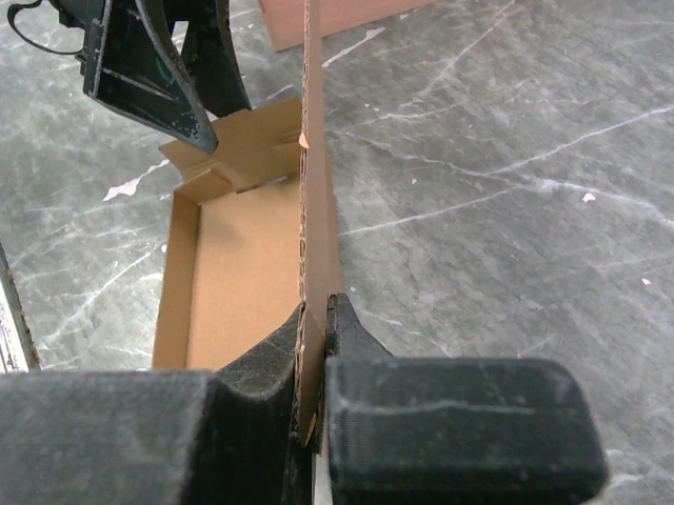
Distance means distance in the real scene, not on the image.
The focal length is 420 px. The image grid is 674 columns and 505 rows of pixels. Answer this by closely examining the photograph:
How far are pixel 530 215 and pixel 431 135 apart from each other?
111 millimetres

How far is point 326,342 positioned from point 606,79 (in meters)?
0.40

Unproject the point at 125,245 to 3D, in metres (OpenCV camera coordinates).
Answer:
(-0.198, -0.003, 0.371)

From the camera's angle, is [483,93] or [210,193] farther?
[483,93]

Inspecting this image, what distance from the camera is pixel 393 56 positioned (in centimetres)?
41.0

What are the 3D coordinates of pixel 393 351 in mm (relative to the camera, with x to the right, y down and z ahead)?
(36, 77, 310)

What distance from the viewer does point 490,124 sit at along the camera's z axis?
368 millimetres

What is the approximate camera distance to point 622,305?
0.989 feet

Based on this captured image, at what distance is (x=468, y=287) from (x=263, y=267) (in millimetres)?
160

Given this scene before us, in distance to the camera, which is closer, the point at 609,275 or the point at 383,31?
the point at 609,275

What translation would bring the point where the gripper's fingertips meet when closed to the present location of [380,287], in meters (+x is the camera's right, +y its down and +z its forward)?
(0.031, 0.013, 0.179)

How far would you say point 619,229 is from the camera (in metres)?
0.32

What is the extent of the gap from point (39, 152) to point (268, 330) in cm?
32.9

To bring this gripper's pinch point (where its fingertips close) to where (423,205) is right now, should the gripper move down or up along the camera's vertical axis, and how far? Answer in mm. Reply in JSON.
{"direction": "up", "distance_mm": 54}

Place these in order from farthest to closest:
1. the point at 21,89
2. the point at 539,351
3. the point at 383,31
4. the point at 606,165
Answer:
1. the point at 21,89
2. the point at 383,31
3. the point at 606,165
4. the point at 539,351

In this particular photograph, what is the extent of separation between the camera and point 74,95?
1.462 feet

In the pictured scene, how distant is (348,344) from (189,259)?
275 mm

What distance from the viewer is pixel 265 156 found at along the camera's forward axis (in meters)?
0.34

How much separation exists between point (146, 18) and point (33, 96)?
1.050 feet

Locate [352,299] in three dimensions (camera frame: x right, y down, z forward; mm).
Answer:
(6, 39, 328)

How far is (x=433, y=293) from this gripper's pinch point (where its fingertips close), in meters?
0.19

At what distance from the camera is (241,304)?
0.32m

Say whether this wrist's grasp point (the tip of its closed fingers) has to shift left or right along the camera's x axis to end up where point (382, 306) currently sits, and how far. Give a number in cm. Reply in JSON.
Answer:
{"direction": "right", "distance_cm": 3.3}

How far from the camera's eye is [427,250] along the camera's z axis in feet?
1.10

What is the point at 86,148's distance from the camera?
0.42 meters

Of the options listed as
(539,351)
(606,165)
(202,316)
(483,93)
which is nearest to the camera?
(539,351)
